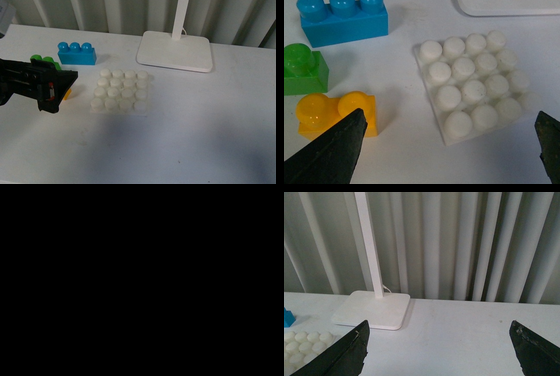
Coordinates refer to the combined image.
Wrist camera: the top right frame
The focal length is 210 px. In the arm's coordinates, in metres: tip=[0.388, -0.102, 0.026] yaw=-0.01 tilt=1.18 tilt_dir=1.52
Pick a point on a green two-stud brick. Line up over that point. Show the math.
Green two-stud brick: pixel (295, 70)
Going straight down, the gripper lands at: (423, 175)
Error right in the picture ≈ -0.125 m
Error up in the picture ≈ 0.070 m
Picture right, in the arm's axes = (cos(yaw), sin(yaw)) = (cos(-0.01), sin(-0.01)) = (1.000, -0.010)
Picture up, in the arm's axes = (-sin(yaw), cos(yaw)) = (0.010, 1.000)
Move = error right × picture right + error up × picture up = -0.125 × (1.000, -0.010) + 0.070 × (0.010, 1.000) = (-0.124, 0.071) m
Goal = tip + move = (0.388, -0.102) + (-0.124, 0.071) = (0.264, -0.031) m
Distance to move = √((-0.124)² + 0.071²) = 0.143 m
Already lined up (within 0.02 m)? 0.143 ≥ 0.02, so no
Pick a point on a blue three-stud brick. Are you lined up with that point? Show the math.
Blue three-stud brick: pixel (342, 16)
Going straight down, the gripper lands at: (423, 175)
Error right in the picture ≈ -0.102 m
Error up in the picture ≈ 0.148 m
Picture right, in the arm's axes = (cos(yaw), sin(yaw)) = (cos(-0.01), sin(-0.01)) = (1.000, -0.010)
Picture up, in the arm's axes = (-sin(yaw), cos(yaw)) = (0.010, 1.000)
Move = error right × picture right + error up × picture up = -0.102 × (1.000, -0.010) + 0.148 × (0.010, 1.000) = (-0.101, 0.149) m
Goal = tip + move = (0.388, -0.102) + (-0.101, 0.149) = (0.287, 0.047) m
Distance to move = √((-0.101)² + 0.149²) = 0.180 m
Lined up (within 0.02 m)? 0.180 ≥ 0.02, so no
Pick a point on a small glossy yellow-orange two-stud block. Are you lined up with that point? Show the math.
Small glossy yellow-orange two-stud block: pixel (337, 115)
Going straight down, the gripper lands at: (423, 175)
Error right in the picture ≈ -0.081 m
Error up in the picture ≈ 0.034 m
Picture right, in the arm's axes = (cos(yaw), sin(yaw)) = (cos(-0.01), sin(-0.01)) = (1.000, -0.010)
Picture up, in the arm's axes = (-sin(yaw), cos(yaw)) = (0.010, 1.000)
Move = error right × picture right + error up × picture up = -0.081 × (1.000, -0.010) + 0.034 × (0.010, 1.000) = (-0.081, 0.035) m
Goal = tip + move = (0.388, -0.102) + (-0.081, 0.035) = (0.307, -0.067) m
Distance to move = √((-0.081)² + 0.035²) = 0.088 m
Lined up (within 0.02 m)? 0.088 ≥ 0.02, so no
